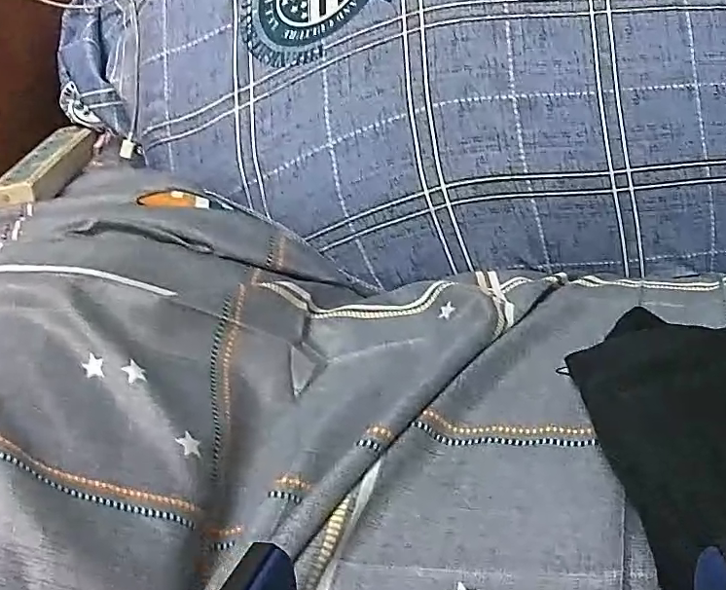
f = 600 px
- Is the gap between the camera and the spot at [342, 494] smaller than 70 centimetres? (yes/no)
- Yes.
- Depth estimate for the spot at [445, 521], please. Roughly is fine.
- 30 centimetres.
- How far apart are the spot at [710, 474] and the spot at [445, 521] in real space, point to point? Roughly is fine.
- 14 centimetres.
